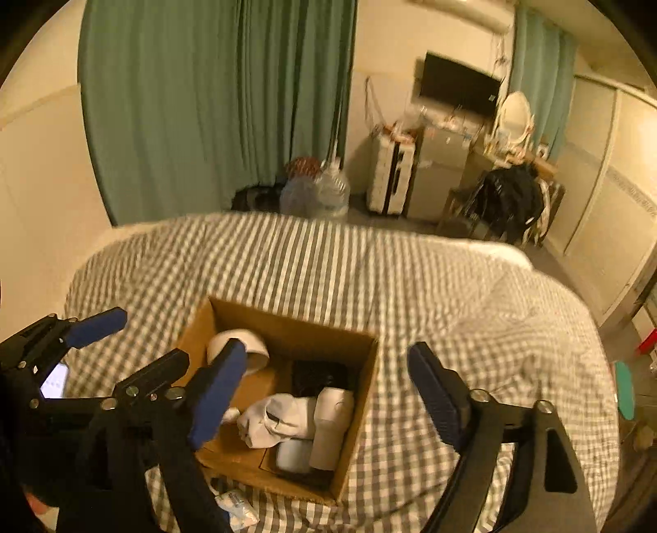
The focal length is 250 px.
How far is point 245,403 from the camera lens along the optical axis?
303 mm

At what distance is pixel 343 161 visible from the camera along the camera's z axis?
209.2 cm

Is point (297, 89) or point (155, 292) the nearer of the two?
point (155, 292)

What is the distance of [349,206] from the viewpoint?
2.064 m

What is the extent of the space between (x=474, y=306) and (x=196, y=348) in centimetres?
49.4

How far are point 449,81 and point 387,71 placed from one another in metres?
0.518

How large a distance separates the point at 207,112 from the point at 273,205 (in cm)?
95.9

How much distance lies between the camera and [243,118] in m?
1.761

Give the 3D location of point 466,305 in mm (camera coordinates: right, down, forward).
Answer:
(271, 60, 441)

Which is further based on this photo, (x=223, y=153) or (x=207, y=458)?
(x=223, y=153)

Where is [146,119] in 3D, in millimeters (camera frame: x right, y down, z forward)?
(-807, -694, 747)

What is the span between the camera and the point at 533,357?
28.1 cm

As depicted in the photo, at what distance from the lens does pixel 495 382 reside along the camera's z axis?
0.284 m

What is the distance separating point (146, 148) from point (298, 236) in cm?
94.7

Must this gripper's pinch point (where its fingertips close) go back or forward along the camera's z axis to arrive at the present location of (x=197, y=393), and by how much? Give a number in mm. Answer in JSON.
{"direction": "back", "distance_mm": 49}

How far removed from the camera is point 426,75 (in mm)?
1452

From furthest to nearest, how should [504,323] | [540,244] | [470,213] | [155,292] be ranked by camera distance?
1. [540,244]
2. [470,213]
3. [504,323]
4. [155,292]

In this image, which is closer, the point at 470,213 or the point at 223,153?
the point at 470,213

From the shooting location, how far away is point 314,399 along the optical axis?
0.282 m

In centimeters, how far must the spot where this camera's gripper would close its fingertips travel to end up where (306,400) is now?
18.8

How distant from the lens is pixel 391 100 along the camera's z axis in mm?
1678

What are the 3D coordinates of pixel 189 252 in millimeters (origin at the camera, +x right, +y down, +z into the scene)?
(-251, -41, 410)

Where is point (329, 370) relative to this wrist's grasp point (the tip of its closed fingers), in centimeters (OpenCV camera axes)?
(0.1, 8.5, 17.7)

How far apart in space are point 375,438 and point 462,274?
1.229 ft

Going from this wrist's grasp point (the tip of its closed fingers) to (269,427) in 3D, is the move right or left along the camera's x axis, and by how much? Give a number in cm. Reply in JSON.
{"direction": "left", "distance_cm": 6.4}

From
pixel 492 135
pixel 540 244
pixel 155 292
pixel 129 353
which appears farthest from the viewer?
pixel 540 244

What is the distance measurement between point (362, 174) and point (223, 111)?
1318mm
